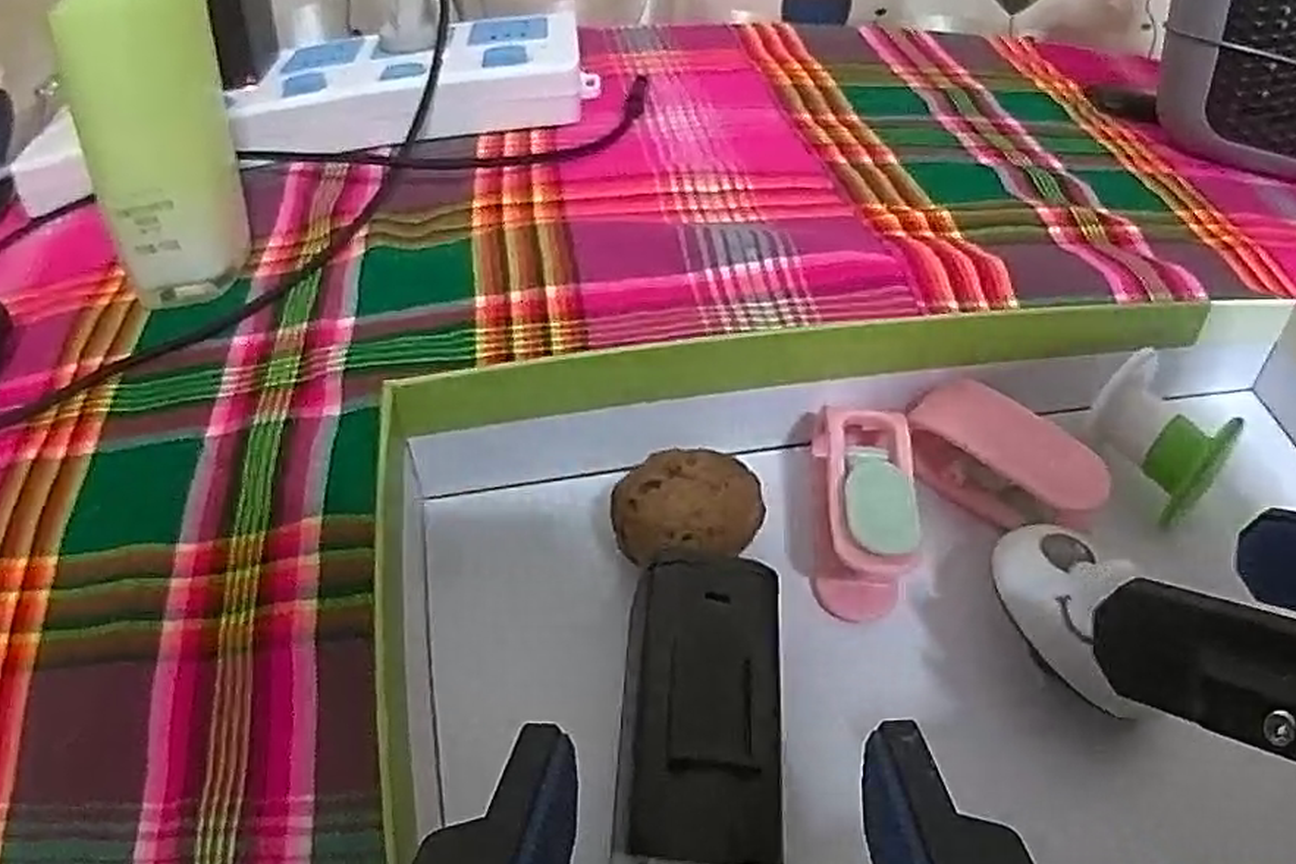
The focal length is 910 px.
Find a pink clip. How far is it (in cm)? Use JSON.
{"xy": [982, 451], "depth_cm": 18.5}
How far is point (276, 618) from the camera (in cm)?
17.4
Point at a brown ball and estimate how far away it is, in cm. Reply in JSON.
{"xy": [681, 496], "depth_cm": 16.9}
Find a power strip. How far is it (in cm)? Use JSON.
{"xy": [510, 72], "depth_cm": 30.9}
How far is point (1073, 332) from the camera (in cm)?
20.2
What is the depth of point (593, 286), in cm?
25.3
